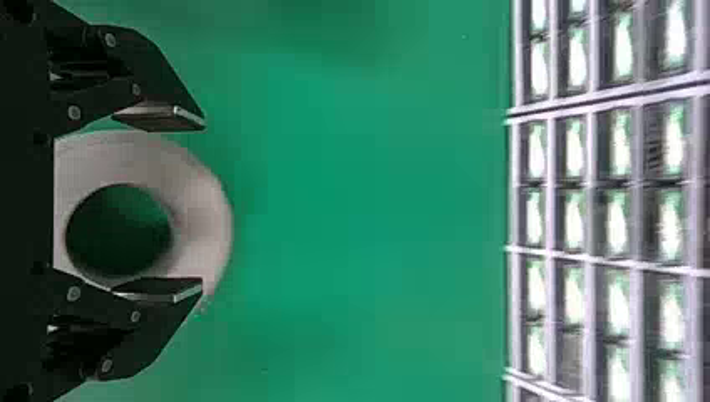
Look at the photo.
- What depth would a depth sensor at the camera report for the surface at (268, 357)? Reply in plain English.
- Somewhere near 287 millimetres.
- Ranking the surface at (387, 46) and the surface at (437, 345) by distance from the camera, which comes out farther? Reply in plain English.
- The surface at (437, 345), it's more distant.
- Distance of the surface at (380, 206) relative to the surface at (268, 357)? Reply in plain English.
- It's about 162 millimetres.
